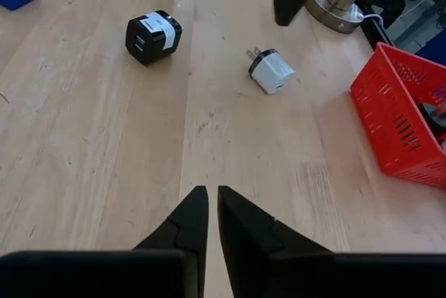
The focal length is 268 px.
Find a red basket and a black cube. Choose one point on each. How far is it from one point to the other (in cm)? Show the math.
Red basket: at (407, 116), depth ≈ 24.5 cm
Black cube: at (153, 37), depth ≈ 22.2 cm
Difference across the image ≈ 24.1 cm
Depth difference = 24.5 - 22.2 = 2.3 cm
Total distance = sqrt(difference across the image^2 + depth difference^2) = sqrt(24.1^2 + 2.3^2) = 24.2 cm
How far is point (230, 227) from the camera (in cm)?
8.1
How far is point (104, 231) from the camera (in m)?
0.157
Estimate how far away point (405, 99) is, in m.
0.247
